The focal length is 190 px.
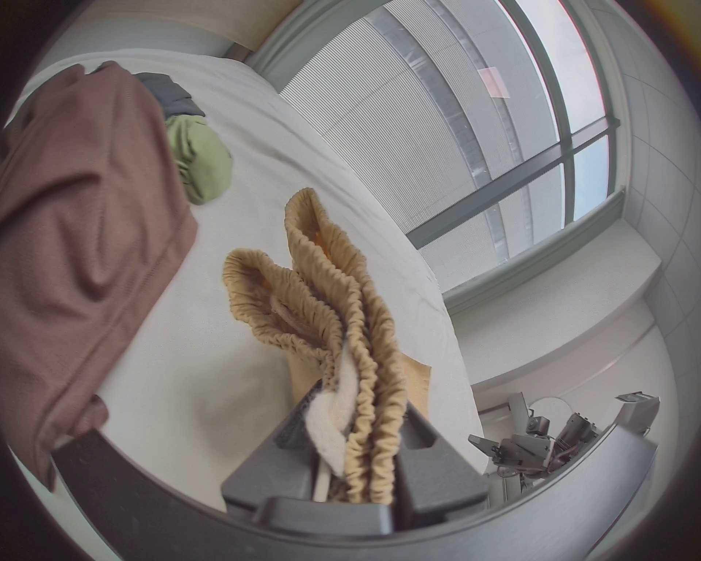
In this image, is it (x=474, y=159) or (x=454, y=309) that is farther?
(x=454, y=309)

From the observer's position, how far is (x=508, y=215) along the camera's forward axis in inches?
47.52

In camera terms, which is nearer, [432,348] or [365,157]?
[432,348]

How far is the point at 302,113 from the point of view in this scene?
81.8 centimetres

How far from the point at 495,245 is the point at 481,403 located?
1924 mm

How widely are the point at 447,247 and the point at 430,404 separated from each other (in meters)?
1.356

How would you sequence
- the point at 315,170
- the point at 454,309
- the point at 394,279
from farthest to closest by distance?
the point at 454,309 > the point at 394,279 > the point at 315,170

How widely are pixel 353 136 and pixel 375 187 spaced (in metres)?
0.364

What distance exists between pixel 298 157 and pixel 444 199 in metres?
1.216

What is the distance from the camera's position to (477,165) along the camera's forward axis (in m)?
1.059

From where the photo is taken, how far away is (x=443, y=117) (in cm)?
85.1

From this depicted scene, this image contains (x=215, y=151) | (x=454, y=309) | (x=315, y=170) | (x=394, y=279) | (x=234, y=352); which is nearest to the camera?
(x=234, y=352)

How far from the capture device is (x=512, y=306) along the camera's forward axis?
1583 millimetres

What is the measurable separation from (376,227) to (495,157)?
1.202m

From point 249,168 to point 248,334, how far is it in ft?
0.880

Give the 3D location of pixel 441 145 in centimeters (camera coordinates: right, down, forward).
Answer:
(58.6, -87.5, 98.1)

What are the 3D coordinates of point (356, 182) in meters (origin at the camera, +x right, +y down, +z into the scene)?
(0.030, -0.487, 0.871)

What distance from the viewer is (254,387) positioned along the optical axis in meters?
0.145

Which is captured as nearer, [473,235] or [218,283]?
[218,283]

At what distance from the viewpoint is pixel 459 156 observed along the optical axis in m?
1.022

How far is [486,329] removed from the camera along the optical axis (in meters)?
1.671

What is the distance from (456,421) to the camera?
0.463m

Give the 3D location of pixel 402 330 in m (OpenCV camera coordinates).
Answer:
(0.125, 0.120, 0.441)
